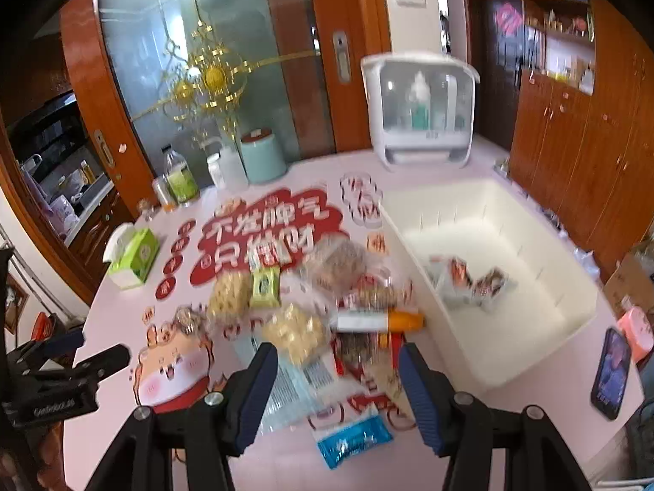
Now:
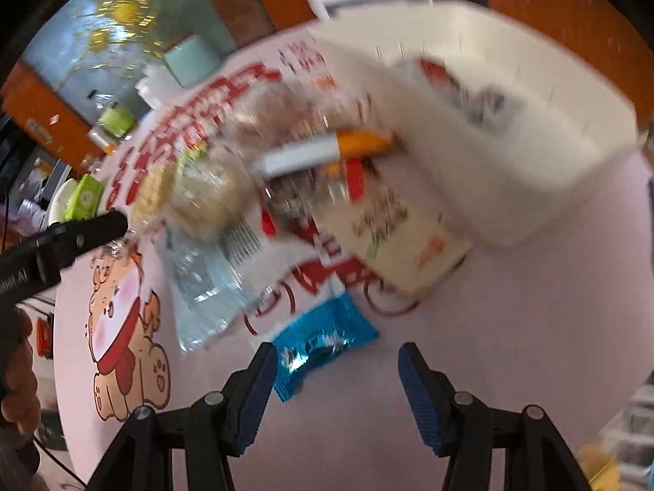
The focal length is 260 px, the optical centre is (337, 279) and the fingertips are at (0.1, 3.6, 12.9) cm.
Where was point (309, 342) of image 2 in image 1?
[351, 440]
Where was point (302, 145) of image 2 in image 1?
[365, 314]
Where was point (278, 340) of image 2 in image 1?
[333, 437]
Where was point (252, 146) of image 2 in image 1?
[324, 296]
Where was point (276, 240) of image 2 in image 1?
[343, 377]
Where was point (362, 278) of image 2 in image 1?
[387, 407]
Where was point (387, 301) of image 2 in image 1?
[400, 421]
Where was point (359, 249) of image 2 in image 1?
[389, 391]
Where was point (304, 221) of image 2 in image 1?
[356, 365]
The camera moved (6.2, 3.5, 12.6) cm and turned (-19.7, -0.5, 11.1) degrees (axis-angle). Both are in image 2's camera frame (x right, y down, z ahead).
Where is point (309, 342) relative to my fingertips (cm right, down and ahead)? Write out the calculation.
Same point in image 1: (351, 440)
Lens distortion: too large to triangulate
Estimated depth: about 15.3 cm
Right of the camera = (x - centre x) * depth / focal length = (309 - 337) * 15.3 / 260 = -1.6 cm
Down from the camera = (y - centre y) * depth / focal length = (342 - 279) * 15.3 / 260 = 3.7 cm
Offset = (right, down, depth) - fingertips = (-1.6, 3.7, 15.3) - (0.1, 3.6, 12.9) = (-1.7, 0.1, 2.4) cm
Is that point where the fingertips would close? no
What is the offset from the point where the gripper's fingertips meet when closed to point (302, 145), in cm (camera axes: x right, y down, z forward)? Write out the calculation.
Same point in image 1: (365, 314)
Lens distortion: too large to triangulate
Estimated depth: about 18.7 cm
Right of the camera: about -2.8 cm
Down from the camera: about -10.8 cm
Offset = (right, down, depth) - fingertips = (-2.8, -10.8, 18.7) - (0.1, 3.6, 12.9) = (-2.9, -14.4, 5.8) cm
Is that point where the fingertips would close? no
